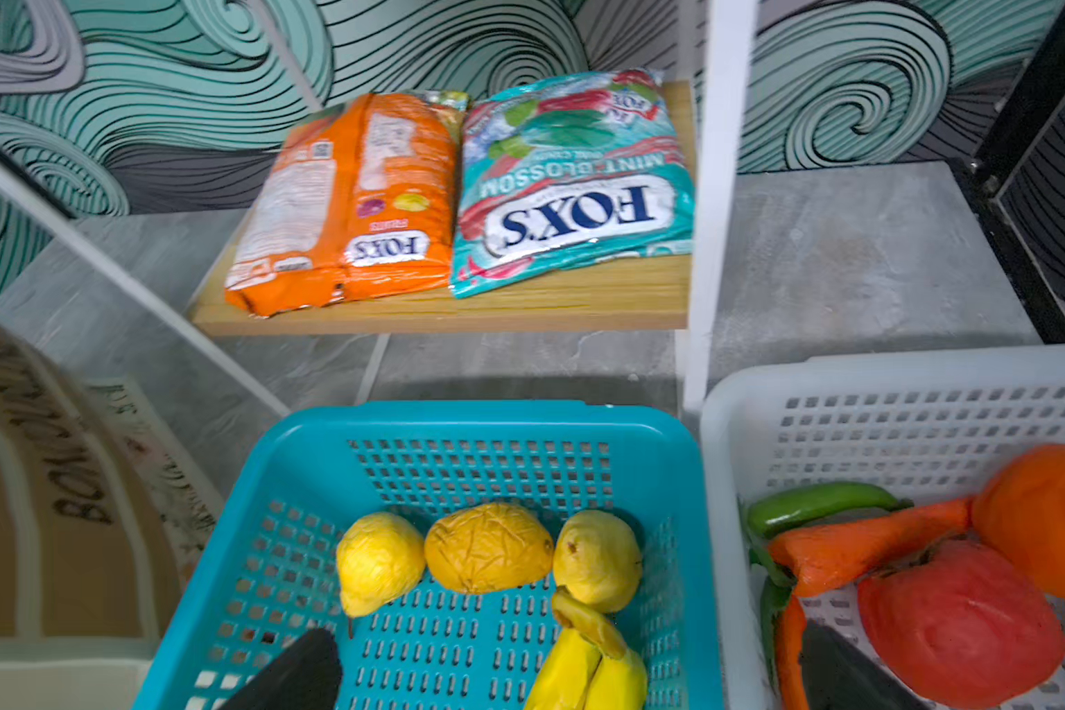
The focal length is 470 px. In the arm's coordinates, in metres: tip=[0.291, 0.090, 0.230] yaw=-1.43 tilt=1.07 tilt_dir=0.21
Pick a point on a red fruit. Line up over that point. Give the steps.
Red fruit: pixel (961, 625)
Where the gripper would land: (602, 698)
Gap right in the picture: about 0.165 m
Gap up in the picture: about 0.022 m
Picture right, in the arm's axes = (cos(yaw), sin(yaw)) = (cos(-1.43), sin(-1.43)) = (0.140, -0.990)
Picture up, in the arm's axes = (-sin(yaw), cos(yaw)) = (0.990, 0.140)
Move = gap right * picture right + gap up * picture up = 0.165 * (0.140, -0.990) + 0.022 * (0.990, 0.140) = (0.045, -0.160) m
Goal = tip + move = (0.291, 0.090) + (0.045, -0.160) = (0.336, -0.070) m
Length of the move = sqrt(0.045^2 + (-0.160)^2) = 0.166 m
Lined up before the move (within 0.02 m)? 0.166 >= 0.02, so no
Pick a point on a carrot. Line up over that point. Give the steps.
Carrot: pixel (867, 546)
Where the gripper would land: (602, 698)
Gap right in the picture: about 0.153 m
Gap up in the picture: about 0.066 m
Picture right, in the arm's axes = (cos(yaw), sin(yaw)) = (cos(-1.43), sin(-1.43)) = (0.140, -0.990)
Picture up, in the arm's axes = (-sin(yaw), cos(yaw)) = (0.990, 0.140)
Move = gap right * picture right + gap up * picture up = 0.153 * (0.140, -0.990) + 0.066 * (0.990, 0.140) = (0.087, -0.142) m
Goal = tip + move = (0.291, 0.090) + (0.087, -0.142) = (0.378, -0.052) m
Length of the move = sqrt(0.087^2 + (-0.142)^2) = 0.167 m
Lined up before the move (within 0.02 m)? 0.167 >= 0.02, so no
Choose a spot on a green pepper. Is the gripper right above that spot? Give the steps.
Green pepper: pixel (817, 499)
Where the gripper would land: (602, 698)
Gap right in the picture: about 0.136 m
Gap up in the picture: about 0.095 m
Picture right, in the arm's axes = (cos(yaw), sin(yaw)) = (cos(-1.43), sin(-1.43)) = (0.140, -0.990)
Picture up, in the arm's axes = (-sin(yaw), cos(yaw)) = (0.990, 0.140)
Move = gap right * picture right + gap up * picture up = 0.136 * (0.140, -0.990) + 0.095 * (0.990, 0.140) = (0.113, -0.121) m
Goal = tip + move = (0.291, 0.090) + (0.113, -0.121) = (0.404, -0.031) m
Length of the move = sqrt(0.113^2 + (-0.121)^2) = 0.166 m
Lined up (within 0.02 m)? 0.166 >= 0.02, so no
